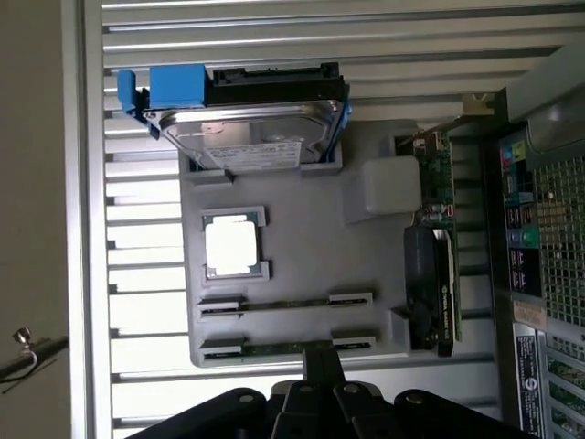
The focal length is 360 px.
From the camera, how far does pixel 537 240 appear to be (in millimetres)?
273

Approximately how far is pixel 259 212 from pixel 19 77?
55.09 inches

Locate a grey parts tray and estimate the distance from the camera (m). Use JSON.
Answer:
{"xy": [311, 239], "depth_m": 0.320}

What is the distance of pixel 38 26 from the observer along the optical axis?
126.8cm

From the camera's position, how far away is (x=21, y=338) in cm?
49.4

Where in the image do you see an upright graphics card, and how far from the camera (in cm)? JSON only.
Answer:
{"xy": [430, 292], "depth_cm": 25.4}

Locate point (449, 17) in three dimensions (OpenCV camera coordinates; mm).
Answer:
(149, -195, 336)

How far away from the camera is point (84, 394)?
1.042 ft

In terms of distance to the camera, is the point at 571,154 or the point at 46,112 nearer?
the point at 571,154

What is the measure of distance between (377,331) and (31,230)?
130.9 cm

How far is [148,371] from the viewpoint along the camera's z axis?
322 mm

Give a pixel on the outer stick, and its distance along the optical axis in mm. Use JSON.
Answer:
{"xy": [273, 347], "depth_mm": 313}

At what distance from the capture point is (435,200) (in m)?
0.259

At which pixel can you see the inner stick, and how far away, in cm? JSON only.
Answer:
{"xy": [284, 303], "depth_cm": 31.7}

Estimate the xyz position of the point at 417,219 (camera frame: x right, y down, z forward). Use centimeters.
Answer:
(9.8, -0.3, 27.9)

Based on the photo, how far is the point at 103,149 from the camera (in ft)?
1.090

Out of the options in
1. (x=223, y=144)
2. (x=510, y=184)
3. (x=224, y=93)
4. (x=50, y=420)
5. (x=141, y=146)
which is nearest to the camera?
(x=224, y=93)

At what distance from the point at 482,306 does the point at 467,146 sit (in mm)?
146

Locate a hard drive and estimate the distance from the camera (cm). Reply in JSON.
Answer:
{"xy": [246, 128], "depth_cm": 19.4}

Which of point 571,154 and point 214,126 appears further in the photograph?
point 571,154

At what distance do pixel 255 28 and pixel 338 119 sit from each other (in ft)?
0.640

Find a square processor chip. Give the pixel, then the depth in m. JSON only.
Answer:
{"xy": [231, 246], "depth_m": 0.306}

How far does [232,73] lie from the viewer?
0.176 metres
